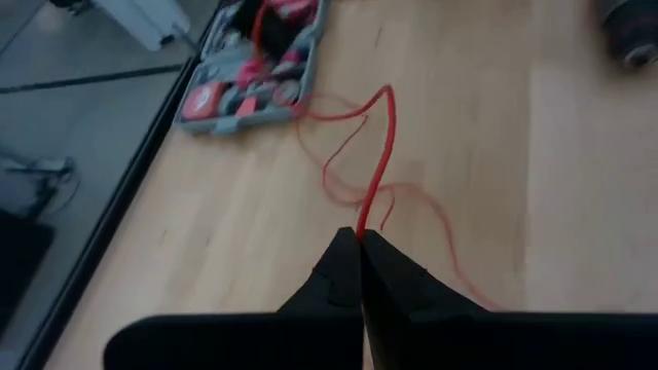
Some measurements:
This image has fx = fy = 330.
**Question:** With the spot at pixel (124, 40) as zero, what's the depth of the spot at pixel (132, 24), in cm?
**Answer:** -46 cm

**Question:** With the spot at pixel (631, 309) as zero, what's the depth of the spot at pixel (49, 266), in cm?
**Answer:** 148 cm

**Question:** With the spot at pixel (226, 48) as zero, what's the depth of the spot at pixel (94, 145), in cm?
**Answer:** 159 cm

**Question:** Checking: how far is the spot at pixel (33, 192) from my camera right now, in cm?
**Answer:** 209 cm

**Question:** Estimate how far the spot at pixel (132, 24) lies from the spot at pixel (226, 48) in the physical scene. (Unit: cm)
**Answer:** 227 cm

